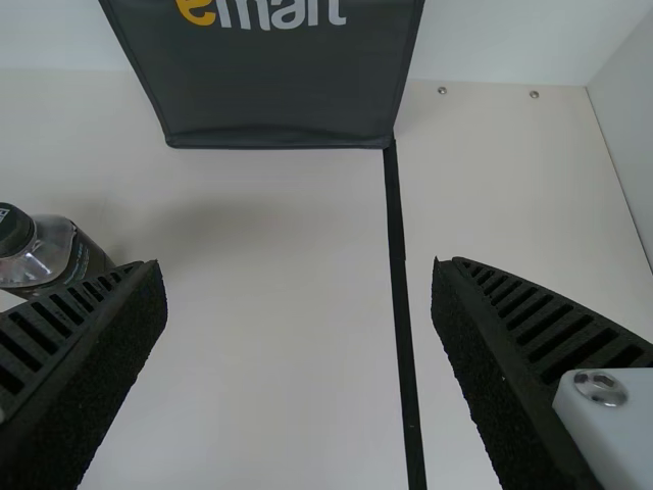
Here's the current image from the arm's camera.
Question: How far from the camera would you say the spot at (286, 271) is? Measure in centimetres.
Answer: 45.7 centimetres

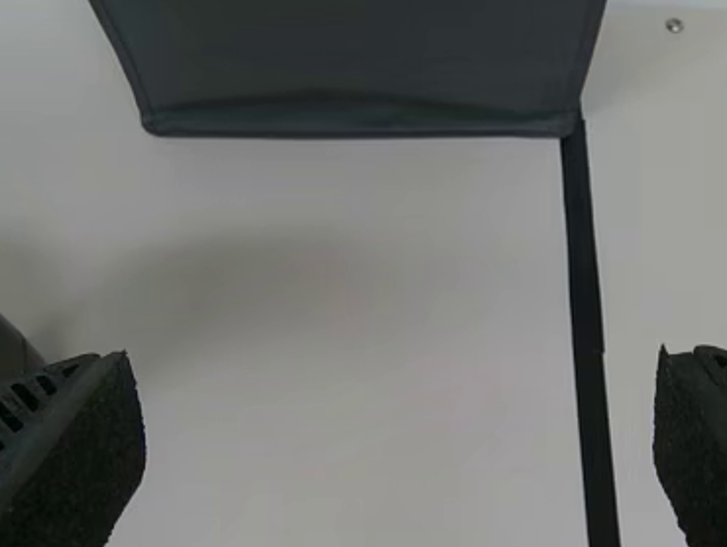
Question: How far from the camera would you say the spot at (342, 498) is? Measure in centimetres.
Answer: 42.2 centimetres

